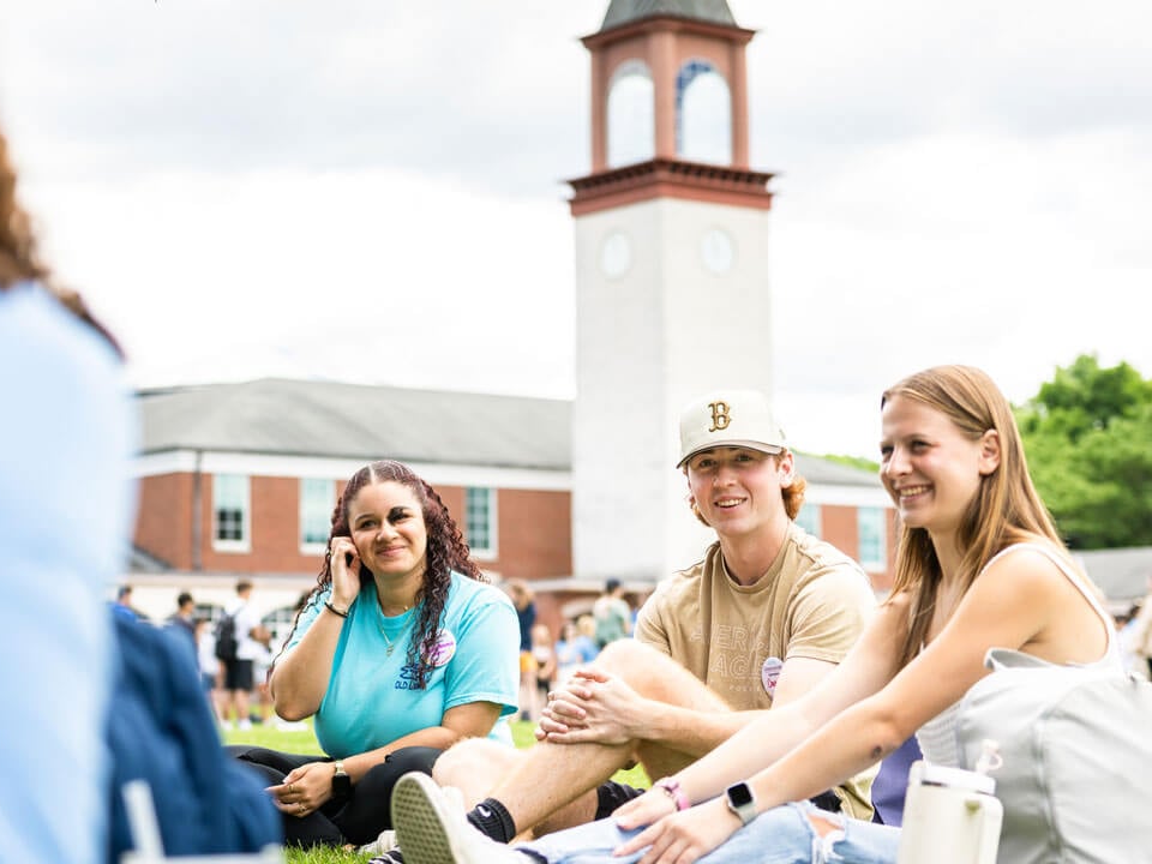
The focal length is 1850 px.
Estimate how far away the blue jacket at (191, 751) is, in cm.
212.7
